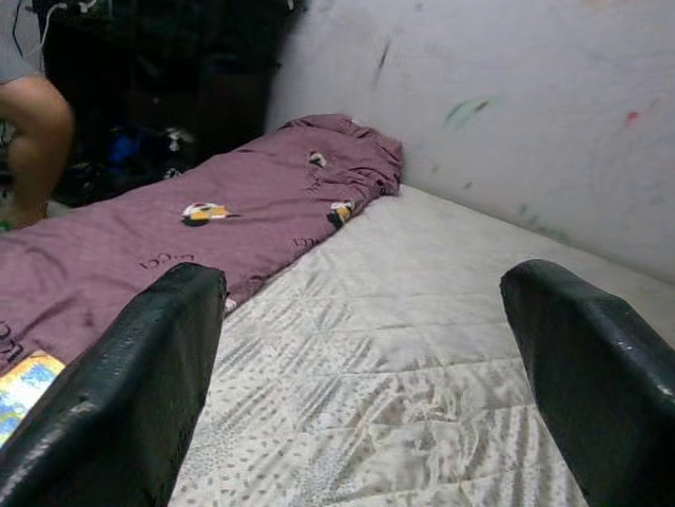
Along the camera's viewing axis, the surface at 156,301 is 7 centimetres out.
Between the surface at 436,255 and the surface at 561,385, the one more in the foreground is the surface at 561,385.
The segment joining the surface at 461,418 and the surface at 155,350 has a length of 64 centimetres.
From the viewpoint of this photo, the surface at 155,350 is 6 centimetres away.
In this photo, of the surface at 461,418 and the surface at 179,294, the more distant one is the surface at 461,418.
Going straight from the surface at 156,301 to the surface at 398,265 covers 91 centimetres.
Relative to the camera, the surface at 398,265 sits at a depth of 96 centimetres.
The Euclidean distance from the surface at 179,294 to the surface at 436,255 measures 101 centimetres.
